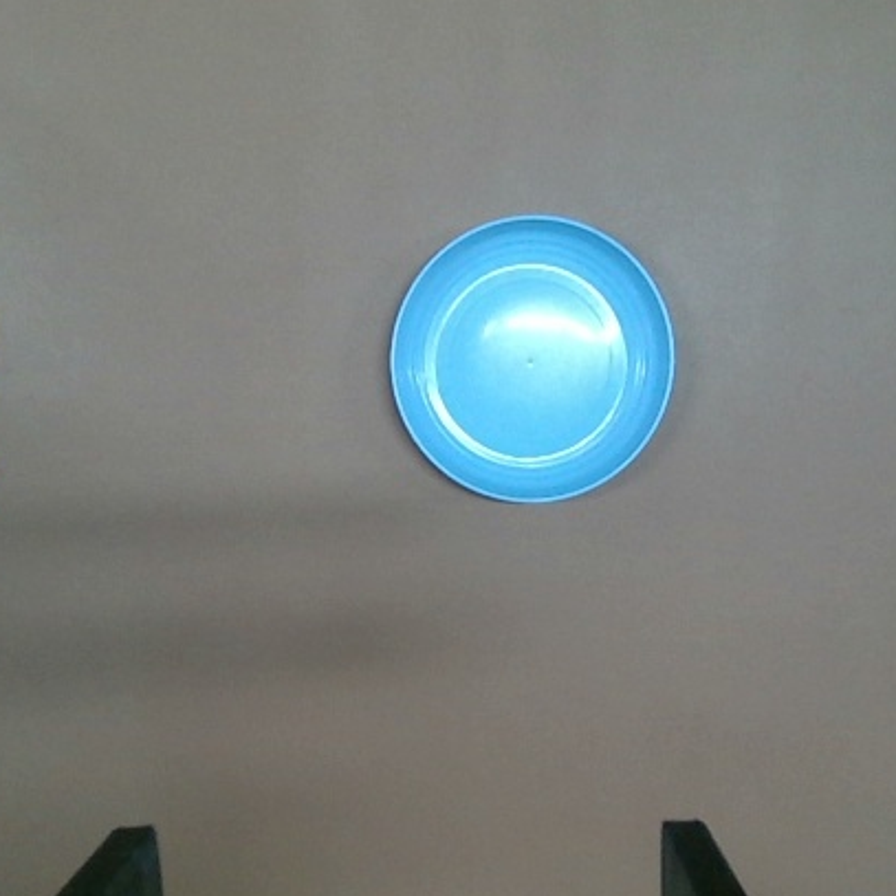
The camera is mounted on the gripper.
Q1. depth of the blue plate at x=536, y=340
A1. Approx. 60.7 centimetres

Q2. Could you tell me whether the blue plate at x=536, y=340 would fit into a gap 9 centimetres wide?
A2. Nope

